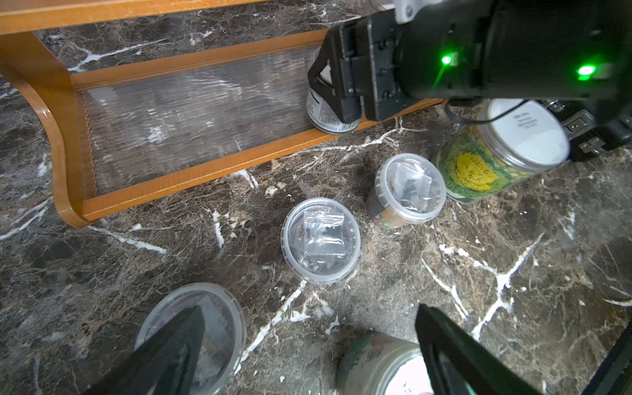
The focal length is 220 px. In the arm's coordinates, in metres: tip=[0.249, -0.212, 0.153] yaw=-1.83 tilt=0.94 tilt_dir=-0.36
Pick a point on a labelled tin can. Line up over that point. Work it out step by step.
Labelled tin can: pixel (320, 111)
Going straight down, the gripper lands at: (292, 313)
Error right in the image ≈ 0.023 m
Error up in the image ≈ 0.201 m
Image right, in the arm's axes = (cos(yaw), sin(yaw)) = (cos(-1.83), sin(-1.83)) = (-0.256, -0.967)
Image up, in the arm's axes = (-sin(yaw), cos(yaw)) = (0.967, -0.256)
Move = error right · image right + error up · image up = 0.023 · (-0.256, -0.967) + 0.201 · (0.967, -0.256) = (0.188, -0.074) m
New position = tip + move = (0.249, -0.212) + (0.188, -0.074) = (0.437, -0.286) m
Length of the move = √(0.188² + (-0.074)²) = 0.202 m
Lined up before the move (within 0.02 m)? 0.202 ≥ 0.02, so no
